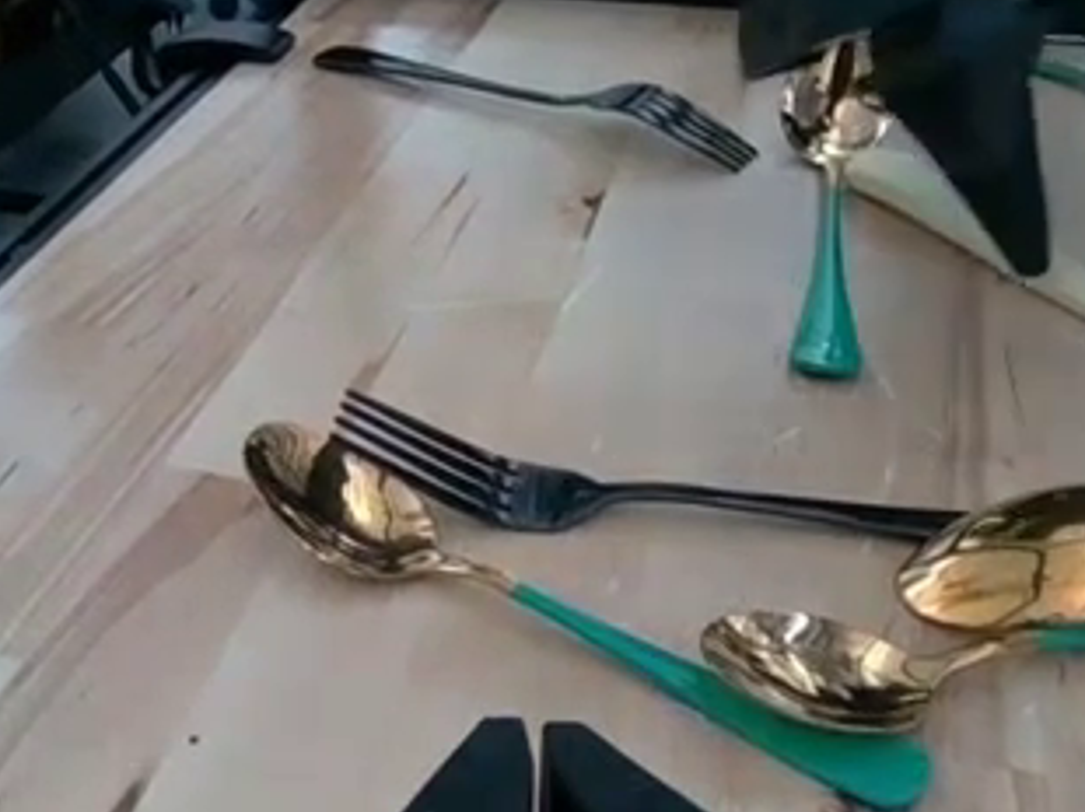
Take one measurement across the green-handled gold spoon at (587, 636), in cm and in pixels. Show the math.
Real size: about 16.8 cm
Edges: (247, 460), (909, 803)
Size in the image = sqrt((909 - 247)^2 + (803 - 460)^2) = 746 px
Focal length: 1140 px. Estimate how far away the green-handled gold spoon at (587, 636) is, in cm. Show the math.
Depth = focal length * real size / size in the image = 1140 * 16.8 / 746 = 25.7 cm
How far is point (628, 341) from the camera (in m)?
0.347
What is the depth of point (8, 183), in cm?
197.3
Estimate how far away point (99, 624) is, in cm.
27.0
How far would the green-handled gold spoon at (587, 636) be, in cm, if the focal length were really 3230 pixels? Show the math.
Depth = focal length * real size / size in the image = 3230 * 16.8 / 746 = 72.7 cm
